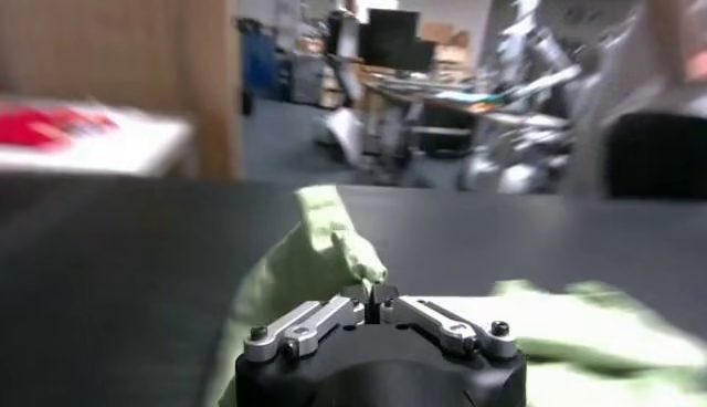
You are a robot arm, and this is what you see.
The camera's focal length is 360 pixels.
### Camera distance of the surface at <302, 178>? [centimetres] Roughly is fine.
Approximately 299 centimetres.

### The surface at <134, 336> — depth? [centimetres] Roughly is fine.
Approximately 30 centimetres.

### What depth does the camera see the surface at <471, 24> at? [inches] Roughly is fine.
Approximately 267 inches.

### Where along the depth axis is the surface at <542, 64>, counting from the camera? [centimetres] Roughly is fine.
Approximately 257 centimetres.

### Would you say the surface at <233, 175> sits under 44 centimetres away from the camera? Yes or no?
No.

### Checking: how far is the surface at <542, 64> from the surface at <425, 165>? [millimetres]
Approximately 1400 millimetres.

